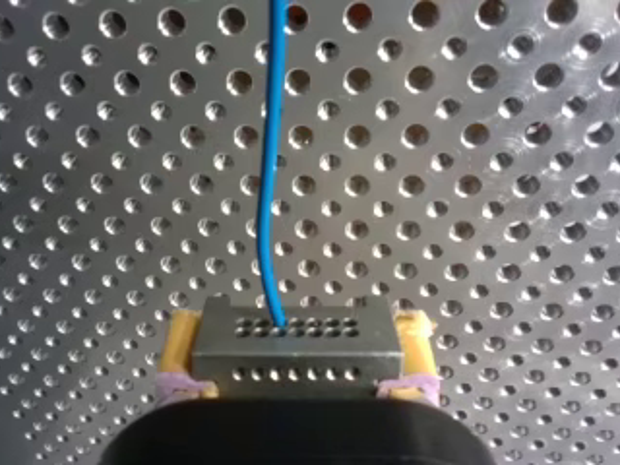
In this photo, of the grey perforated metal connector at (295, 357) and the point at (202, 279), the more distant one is the point at (202, 279).
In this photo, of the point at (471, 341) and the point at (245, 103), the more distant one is the point at (471, 341).
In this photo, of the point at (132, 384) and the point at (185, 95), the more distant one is the point at (132, 384).
